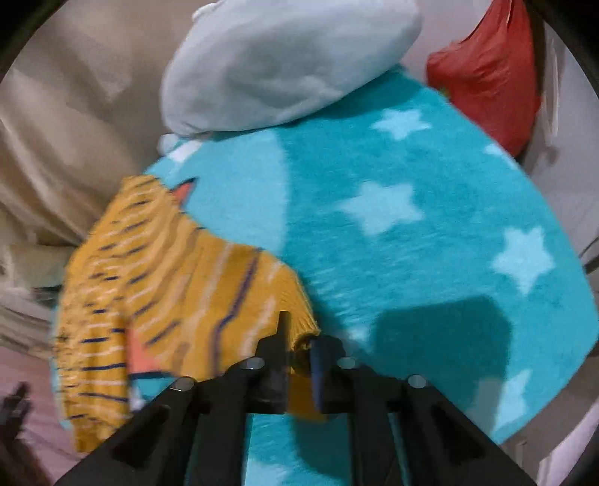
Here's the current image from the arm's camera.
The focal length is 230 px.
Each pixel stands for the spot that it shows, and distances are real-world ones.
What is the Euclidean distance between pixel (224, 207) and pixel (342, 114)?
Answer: Around 131 millimeters.
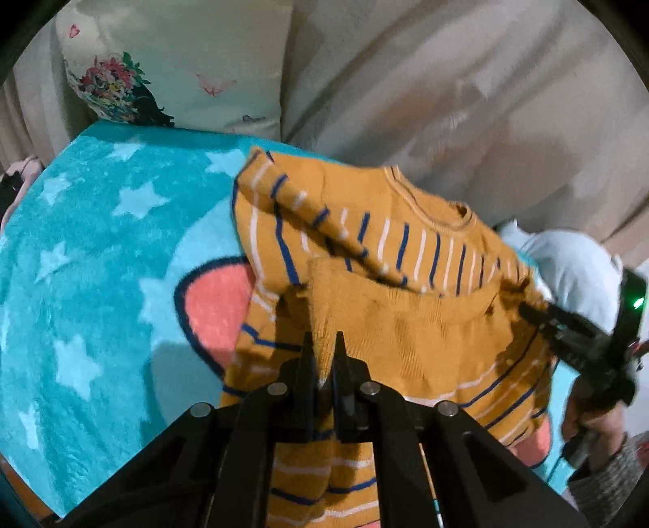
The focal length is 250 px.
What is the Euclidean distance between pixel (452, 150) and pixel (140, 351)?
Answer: Around 422 millimeters.
